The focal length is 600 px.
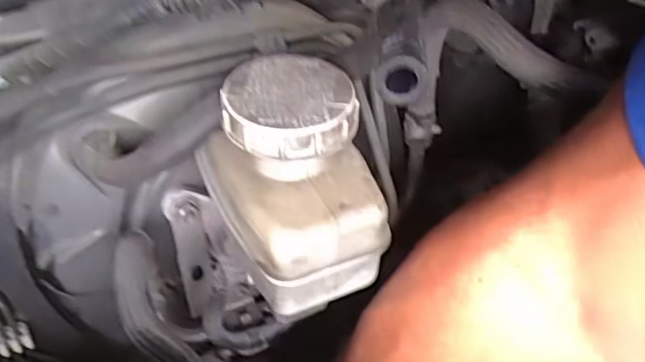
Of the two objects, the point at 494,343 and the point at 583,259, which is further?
the point at 494,343

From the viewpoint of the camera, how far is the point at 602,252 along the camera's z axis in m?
0.202

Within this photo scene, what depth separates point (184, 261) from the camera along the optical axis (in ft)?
1.186

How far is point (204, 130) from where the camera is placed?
276 millimetres

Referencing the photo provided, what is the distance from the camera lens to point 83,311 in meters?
0.368

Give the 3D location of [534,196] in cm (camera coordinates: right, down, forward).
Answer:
(7.9, 0.6, 22.2)

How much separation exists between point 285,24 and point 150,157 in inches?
4.49

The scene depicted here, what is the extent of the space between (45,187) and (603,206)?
0.908 feet

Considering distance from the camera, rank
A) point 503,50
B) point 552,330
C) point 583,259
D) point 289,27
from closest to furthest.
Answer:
point 583,259 < point 552,330 < point 503,50 < point 289,27

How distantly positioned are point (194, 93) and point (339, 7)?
0.560 ft

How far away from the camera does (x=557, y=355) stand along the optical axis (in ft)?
0.758

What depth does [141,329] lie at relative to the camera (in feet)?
0.893

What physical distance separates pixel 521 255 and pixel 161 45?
0.206m

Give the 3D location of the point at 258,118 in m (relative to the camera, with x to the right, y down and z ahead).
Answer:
(-0.025, -0.024, 0.231)

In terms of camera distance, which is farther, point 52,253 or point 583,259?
point 52,253

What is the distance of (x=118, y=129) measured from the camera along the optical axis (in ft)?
1.057

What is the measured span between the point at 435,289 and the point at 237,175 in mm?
97

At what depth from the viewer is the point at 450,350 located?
9.46 inches

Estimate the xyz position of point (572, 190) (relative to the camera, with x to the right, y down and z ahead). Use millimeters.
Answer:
(87, 3, 209)

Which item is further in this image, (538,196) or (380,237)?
(380,237)

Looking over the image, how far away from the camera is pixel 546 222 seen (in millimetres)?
215

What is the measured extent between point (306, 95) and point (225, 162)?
1.95 inches

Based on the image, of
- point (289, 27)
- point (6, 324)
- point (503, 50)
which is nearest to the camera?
point (503, 50)
